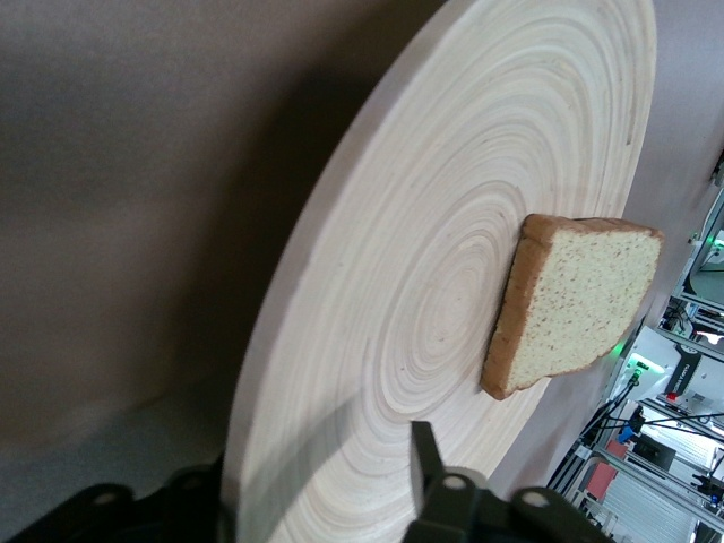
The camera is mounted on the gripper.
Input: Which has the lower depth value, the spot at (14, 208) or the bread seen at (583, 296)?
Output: the spot at (14, 208)
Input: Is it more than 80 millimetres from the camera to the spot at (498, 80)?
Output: yes
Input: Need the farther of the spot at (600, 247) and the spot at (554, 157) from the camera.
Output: the spot at (600, 247)
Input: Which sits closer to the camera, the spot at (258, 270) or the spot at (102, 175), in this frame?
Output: the spot at (102, 175)
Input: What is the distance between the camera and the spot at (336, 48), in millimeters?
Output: 125 millimetres
